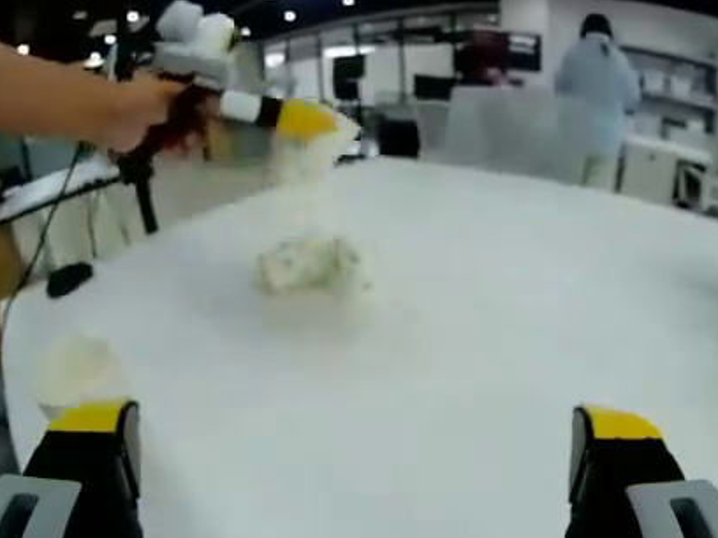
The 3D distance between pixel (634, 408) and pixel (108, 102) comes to fifty-three centimetres.
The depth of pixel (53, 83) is eighteen centimetres.
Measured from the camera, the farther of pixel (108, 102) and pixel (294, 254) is pixel (294, 254).
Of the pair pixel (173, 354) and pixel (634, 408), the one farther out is pixel (173, 354).
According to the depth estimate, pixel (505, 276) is forty-eight centimetres from the camera.
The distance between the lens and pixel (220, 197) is three hundred sixty-seven centimetres.
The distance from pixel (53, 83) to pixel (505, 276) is fifty-five centimetres.
